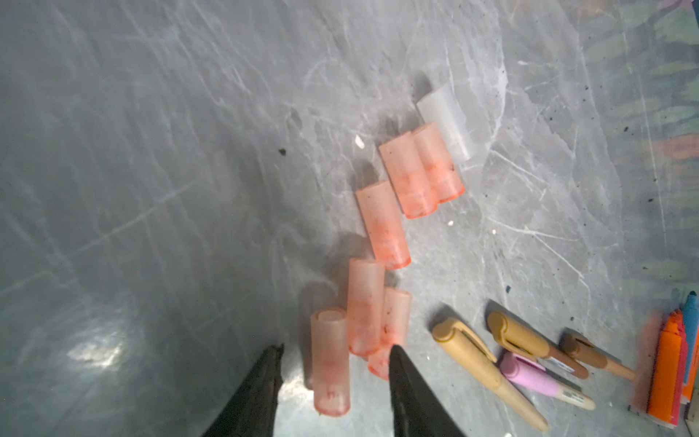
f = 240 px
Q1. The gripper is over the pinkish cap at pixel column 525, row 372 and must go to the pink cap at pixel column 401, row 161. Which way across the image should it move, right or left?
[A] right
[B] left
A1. B

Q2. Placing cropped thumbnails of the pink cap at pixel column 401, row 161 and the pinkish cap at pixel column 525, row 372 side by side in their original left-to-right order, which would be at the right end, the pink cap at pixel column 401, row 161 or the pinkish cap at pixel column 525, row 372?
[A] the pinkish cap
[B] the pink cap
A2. A

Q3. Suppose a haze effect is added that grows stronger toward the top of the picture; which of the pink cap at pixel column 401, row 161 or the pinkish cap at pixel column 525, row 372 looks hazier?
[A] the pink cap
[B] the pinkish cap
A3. A

